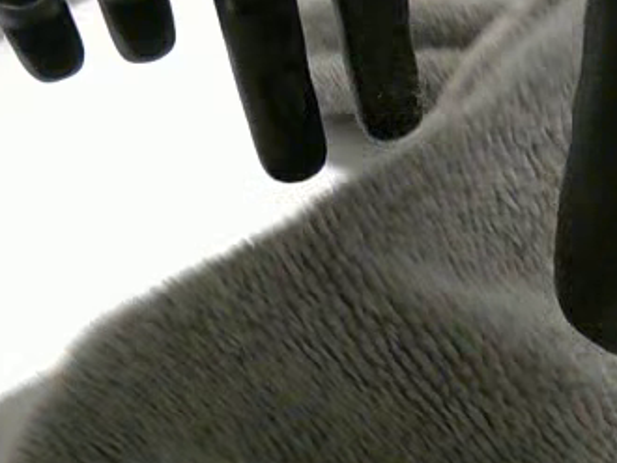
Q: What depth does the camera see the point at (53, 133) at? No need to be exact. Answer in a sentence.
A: I'd say 44 cm.
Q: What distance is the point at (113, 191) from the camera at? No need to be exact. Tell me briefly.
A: About 35 cm from the camera.
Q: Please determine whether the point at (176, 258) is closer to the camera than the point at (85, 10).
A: Yes
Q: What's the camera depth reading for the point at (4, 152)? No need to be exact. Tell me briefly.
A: Roughly 43 cm.
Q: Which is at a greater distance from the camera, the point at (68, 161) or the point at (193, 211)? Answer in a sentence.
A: The point at (68, 161) is more distant.
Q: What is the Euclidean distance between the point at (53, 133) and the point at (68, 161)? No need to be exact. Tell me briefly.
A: Close to 5 cm.
